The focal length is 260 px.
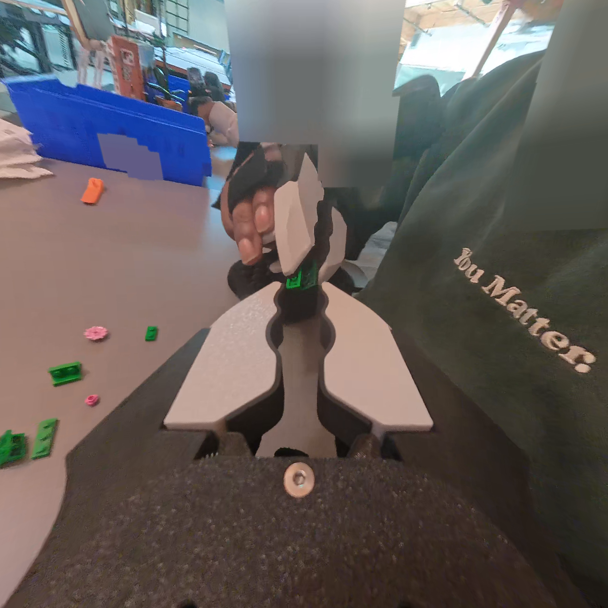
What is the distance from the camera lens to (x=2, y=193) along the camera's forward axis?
338 mm

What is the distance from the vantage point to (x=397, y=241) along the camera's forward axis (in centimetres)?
28.8

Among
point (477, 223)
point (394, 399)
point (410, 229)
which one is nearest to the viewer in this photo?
point (394, 399)

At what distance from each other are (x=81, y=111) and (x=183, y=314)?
0.418 metres

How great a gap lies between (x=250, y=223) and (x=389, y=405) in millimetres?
139

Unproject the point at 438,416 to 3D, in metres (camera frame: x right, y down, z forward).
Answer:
(0.034, 0.029, 0.065)

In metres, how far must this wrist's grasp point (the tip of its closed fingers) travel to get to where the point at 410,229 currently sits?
0.192

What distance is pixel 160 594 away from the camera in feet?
0.119

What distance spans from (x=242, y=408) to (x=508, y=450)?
194mm

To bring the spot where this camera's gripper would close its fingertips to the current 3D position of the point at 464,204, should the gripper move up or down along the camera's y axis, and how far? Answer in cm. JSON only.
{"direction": "up", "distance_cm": 8.2}

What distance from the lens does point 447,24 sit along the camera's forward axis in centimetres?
432.8

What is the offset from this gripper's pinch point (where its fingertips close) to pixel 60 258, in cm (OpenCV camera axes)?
(-27.2, -4.2, 14.2)

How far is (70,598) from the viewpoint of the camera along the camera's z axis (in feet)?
0.118

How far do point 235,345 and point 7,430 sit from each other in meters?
0.184

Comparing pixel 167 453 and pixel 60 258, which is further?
pixel 60 258

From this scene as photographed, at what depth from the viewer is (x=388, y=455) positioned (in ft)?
0.205

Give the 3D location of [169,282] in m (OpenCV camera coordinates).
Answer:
(-0.161, -0.025, 0.305)

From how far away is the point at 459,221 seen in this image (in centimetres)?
23.6

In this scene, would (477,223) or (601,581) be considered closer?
(601,581)

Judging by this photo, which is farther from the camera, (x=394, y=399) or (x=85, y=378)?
(x=85, y=378)

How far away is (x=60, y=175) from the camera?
0.414 m

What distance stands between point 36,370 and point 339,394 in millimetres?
250

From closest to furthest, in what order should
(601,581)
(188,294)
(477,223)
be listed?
(601,581), (477,223), (188,294)

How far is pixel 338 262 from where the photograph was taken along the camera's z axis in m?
0.172

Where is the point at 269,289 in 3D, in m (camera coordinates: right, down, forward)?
(-0.016, -0.007, 0.117)

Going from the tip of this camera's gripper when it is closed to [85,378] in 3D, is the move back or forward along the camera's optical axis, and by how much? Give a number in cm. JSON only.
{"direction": "forward", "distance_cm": 5.8}

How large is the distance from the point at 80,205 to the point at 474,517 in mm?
511
